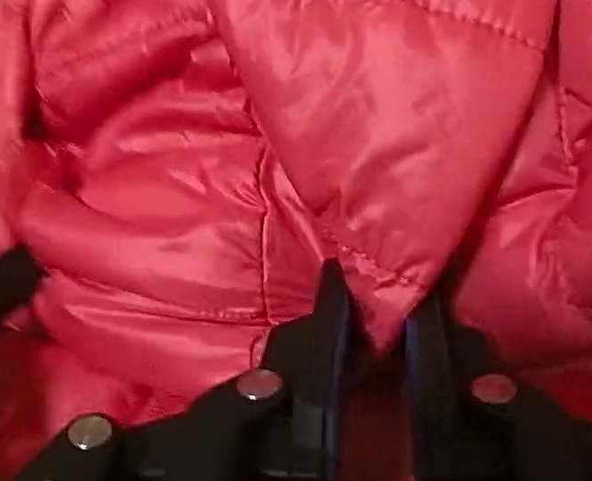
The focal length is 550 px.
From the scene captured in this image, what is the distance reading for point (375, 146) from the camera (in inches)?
3.75

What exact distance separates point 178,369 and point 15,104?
0.298ft

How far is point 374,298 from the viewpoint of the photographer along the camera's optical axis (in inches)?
3.87

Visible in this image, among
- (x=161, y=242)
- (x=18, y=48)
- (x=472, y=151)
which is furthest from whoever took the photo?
(x=18, y=48)

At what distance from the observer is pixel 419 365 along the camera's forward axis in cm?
8.4

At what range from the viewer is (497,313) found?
0.100 metres

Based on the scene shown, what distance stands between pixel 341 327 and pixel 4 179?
4.51 inches

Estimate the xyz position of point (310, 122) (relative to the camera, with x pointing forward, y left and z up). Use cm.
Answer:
(10.0, -0.2, 2.1)

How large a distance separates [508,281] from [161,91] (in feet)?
0.312

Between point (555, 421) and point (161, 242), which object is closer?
point (555, 421)

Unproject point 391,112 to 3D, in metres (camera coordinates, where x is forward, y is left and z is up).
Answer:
(0.094, -0.017, 0.022)

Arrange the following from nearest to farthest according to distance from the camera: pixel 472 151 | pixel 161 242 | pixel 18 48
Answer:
pixel 472 151
pixel 161 242
pixel 18 48

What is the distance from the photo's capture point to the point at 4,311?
145mm

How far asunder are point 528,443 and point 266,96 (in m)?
0.076

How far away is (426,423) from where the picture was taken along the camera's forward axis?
0.073 m

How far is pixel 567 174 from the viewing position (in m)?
0.100

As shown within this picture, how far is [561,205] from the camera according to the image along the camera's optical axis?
99 mm

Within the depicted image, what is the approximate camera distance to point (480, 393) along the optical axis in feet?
0.242

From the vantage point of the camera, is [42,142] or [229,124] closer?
[229,124]

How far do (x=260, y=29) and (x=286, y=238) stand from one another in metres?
0.043

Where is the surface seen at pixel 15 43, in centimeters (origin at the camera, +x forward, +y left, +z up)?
(14.9, 9.0, 5.6)

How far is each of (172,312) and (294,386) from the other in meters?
0.053

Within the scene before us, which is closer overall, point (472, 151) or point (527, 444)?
point (527, 444)
